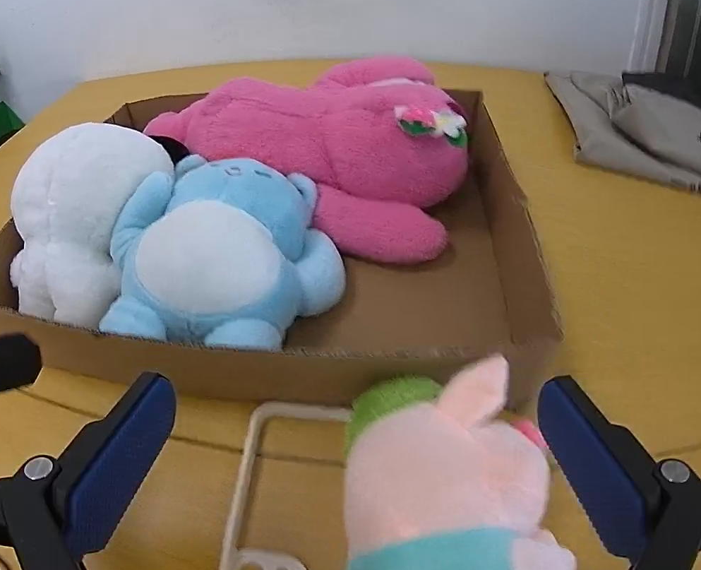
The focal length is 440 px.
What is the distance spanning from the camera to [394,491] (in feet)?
0.567

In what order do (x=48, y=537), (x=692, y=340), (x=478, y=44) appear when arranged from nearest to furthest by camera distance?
(x=48, y=537) < (x=692, y=340) < (x=478, y=44)

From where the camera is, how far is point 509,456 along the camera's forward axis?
0.173m

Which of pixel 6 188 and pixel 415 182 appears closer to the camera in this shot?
pixel 415 182

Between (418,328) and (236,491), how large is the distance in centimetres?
17.6

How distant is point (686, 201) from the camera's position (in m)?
0.449

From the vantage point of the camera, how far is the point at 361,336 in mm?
322

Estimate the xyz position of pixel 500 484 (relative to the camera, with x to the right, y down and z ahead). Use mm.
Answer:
(63, 86, 164)

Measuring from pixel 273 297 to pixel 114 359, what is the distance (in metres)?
0.118

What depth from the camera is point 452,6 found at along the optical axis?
71.1 cm

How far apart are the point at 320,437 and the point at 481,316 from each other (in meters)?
0.154

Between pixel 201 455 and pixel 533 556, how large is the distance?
211 mm

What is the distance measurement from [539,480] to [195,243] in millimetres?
237

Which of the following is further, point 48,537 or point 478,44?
point 478,44

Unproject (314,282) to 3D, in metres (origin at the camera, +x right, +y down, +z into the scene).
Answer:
(-0.026, -0.001, 0.313)

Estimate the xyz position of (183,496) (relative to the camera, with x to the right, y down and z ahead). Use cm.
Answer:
(-10.6, 13.8, 24.2)

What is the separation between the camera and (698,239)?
39.6 centimetres

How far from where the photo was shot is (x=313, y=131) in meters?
0.367

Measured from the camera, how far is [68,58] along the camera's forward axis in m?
0.827

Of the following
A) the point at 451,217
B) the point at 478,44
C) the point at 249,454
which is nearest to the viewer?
the point at 249,454

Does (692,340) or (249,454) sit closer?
(249,454)

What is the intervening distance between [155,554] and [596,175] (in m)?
0.602

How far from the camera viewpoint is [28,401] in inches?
11.04
